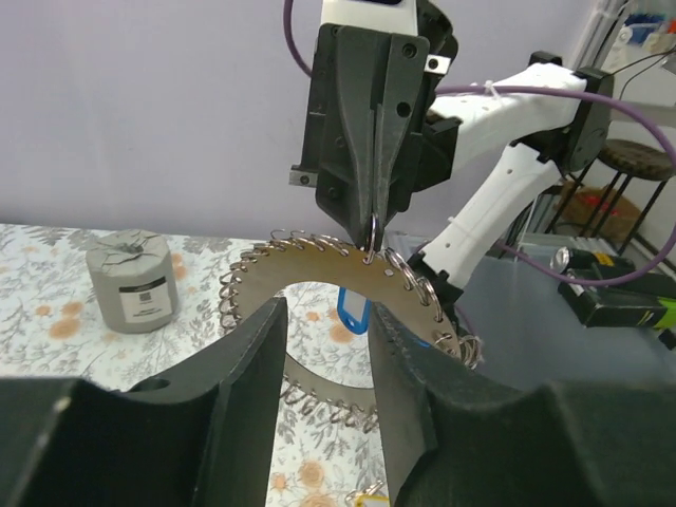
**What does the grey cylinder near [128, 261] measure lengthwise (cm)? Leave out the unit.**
14.7

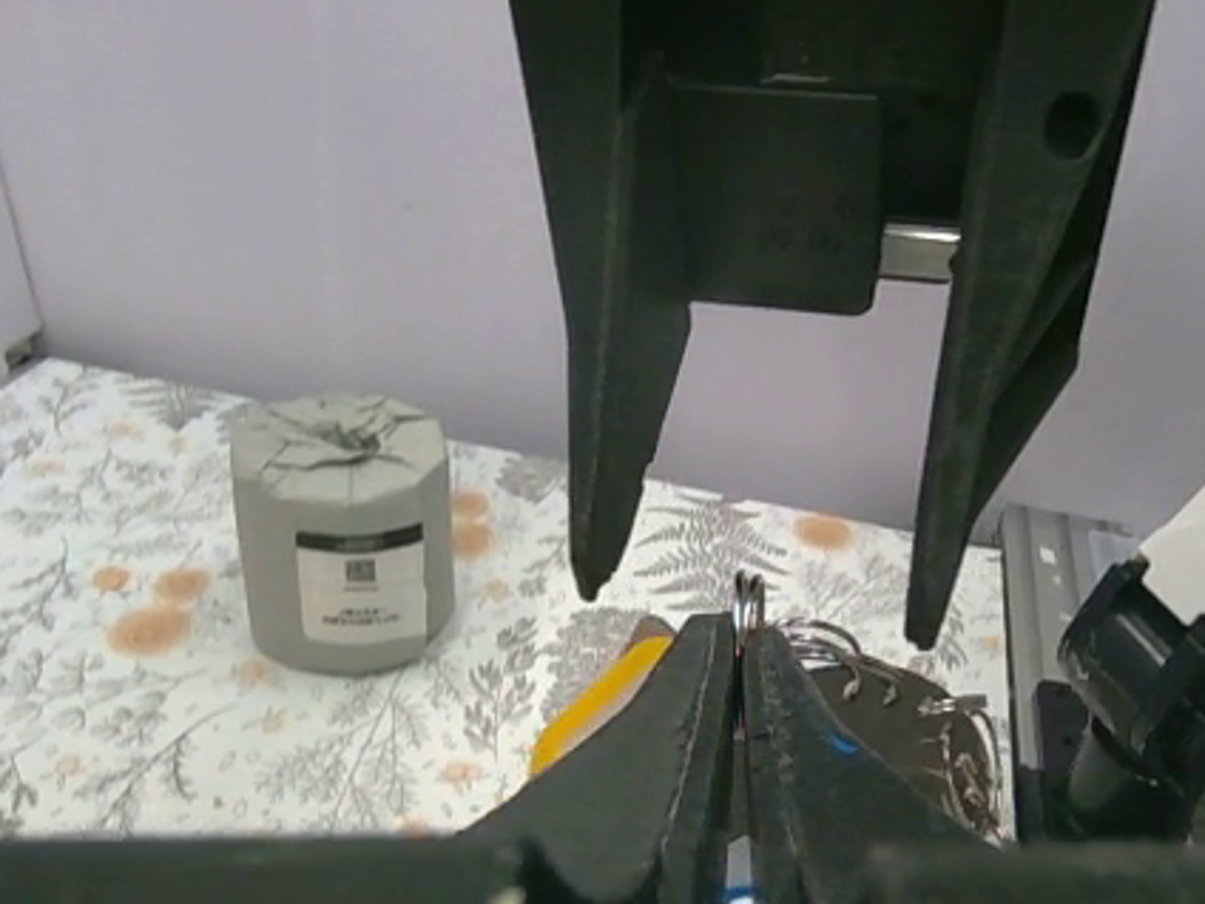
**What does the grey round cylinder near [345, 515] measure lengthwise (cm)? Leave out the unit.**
14.8

